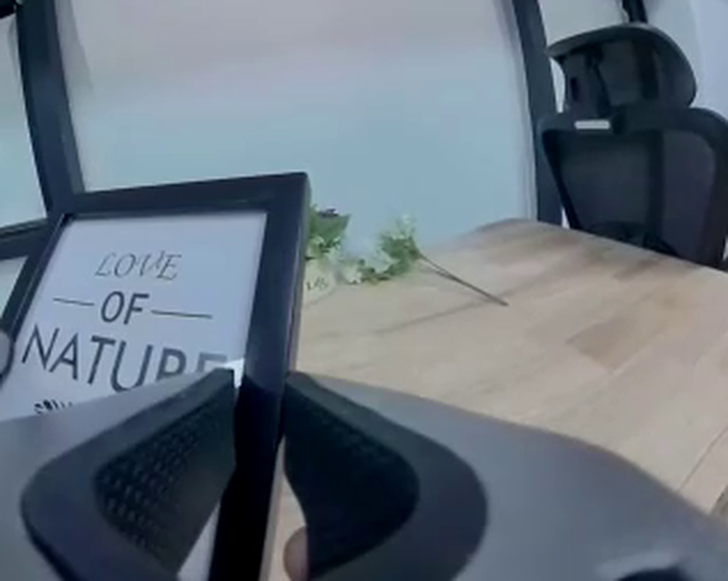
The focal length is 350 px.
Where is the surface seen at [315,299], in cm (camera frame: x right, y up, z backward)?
(-8.5, -1.8, -62.7)

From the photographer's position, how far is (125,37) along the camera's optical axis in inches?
26.57

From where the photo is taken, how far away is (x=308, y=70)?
3.012ft

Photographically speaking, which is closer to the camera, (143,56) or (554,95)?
(143,56)

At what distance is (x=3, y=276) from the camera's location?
75.4 cm

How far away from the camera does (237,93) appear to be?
86.8cm

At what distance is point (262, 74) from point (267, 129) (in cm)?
17.6

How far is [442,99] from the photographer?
110.6cm

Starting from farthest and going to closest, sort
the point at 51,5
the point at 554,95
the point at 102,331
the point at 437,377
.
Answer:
the point at 554,95, the point at 51,5, the point at 437,377, the point at 102,331

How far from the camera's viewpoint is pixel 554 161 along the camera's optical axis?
0.842 meters

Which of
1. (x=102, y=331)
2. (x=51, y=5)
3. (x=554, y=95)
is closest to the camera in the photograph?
(x=102, y=331)

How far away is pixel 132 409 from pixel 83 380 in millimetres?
71

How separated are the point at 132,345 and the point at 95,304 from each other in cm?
2.7

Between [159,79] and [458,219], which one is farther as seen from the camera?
[458,219]

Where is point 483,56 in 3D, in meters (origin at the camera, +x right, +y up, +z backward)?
(0.487, 0.814, -1.103)

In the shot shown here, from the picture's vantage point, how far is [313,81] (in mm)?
936

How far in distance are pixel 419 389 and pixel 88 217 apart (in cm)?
37.3

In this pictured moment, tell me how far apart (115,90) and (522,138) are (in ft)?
4.805

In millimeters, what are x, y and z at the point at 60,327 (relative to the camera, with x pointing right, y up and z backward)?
(-128, -24, -116)

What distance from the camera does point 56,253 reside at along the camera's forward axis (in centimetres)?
12.2

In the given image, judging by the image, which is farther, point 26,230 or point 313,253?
point 26,230

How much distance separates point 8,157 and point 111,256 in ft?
3.827

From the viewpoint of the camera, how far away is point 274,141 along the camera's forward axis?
3.149ft
